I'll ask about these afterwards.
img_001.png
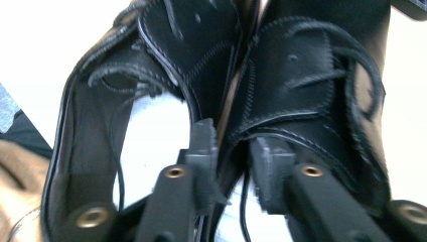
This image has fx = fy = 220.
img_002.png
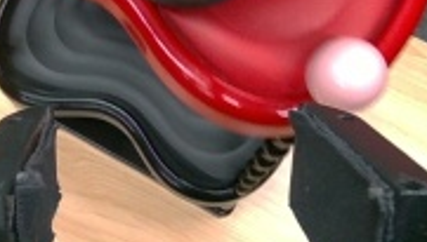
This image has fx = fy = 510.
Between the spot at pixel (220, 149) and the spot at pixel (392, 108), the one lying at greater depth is the spot at pixel (392, 108).
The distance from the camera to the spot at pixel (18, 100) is 43.6 centimetres.
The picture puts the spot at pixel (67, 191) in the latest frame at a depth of 51.8 centimetres.
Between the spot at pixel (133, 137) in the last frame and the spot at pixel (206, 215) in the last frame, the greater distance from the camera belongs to the spot at pixel (206, 215) in the last frame.
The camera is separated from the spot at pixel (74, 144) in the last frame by 53.3 centimetres.
